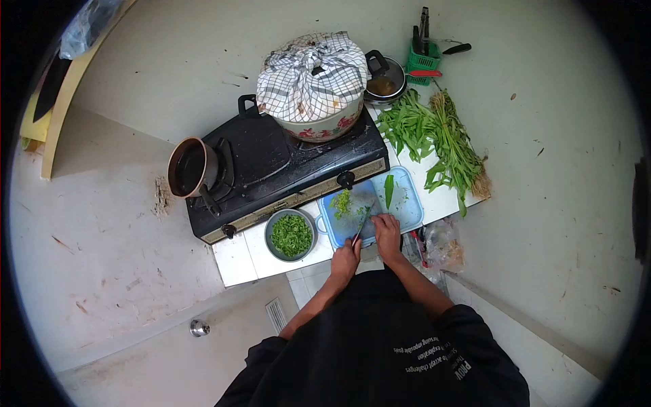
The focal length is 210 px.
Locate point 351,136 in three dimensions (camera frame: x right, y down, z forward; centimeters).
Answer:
(5.9, -20.8, 55.7)

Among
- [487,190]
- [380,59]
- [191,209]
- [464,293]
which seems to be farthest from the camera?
[464,293]

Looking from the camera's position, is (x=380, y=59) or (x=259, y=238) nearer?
(x=380, y=59)

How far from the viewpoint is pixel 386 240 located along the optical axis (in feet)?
1.82

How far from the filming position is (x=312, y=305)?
0.49m

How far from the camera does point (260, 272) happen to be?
71.4 centimetres

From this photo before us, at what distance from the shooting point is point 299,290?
155.6 cm

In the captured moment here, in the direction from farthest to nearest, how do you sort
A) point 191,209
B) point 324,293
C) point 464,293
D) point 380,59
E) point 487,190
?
point 464,293 > point 191,209 > point 487,190 > point 324,293 > point 380,59

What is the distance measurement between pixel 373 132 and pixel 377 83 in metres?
0.28

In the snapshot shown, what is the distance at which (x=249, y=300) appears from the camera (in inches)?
37.60

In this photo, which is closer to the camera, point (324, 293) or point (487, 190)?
point (324, 293)

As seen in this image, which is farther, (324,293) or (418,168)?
(418,168)

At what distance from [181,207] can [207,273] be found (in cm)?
27.1

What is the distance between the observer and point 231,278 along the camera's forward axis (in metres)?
0.74

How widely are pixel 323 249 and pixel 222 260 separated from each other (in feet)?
1.38

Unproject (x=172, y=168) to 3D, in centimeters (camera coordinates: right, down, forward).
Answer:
(-53.3, -14.4, 54.3)

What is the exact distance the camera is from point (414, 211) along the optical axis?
24.93 inches

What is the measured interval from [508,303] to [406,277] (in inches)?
22.60

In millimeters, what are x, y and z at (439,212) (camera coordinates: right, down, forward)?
(360, 4, 621)

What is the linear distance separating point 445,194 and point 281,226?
1.815 feet

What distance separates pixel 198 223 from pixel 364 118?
65.2 centimetres

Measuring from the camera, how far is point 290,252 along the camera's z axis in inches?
25.69

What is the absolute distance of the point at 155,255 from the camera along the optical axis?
46.0 centimetres
